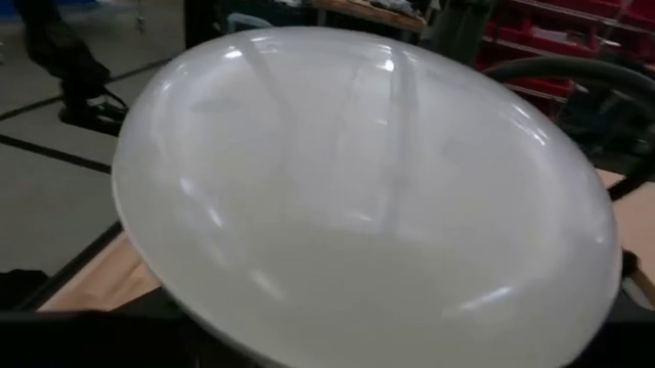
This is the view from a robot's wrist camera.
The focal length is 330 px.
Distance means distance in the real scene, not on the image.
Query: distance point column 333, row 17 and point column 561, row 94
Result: It comes to 2.01m.
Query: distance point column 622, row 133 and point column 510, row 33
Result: It comes to 1.44m.
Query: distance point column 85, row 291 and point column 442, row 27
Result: It comes to 0.46m.
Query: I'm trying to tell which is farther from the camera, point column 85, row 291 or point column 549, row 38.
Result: It would be point column 549, row 38.
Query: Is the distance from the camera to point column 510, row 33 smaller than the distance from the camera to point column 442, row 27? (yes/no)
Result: No
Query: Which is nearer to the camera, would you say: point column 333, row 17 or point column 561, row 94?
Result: Point column 333, row 17 sits closer.
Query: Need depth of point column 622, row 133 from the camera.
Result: Its depth is about 2.95m.
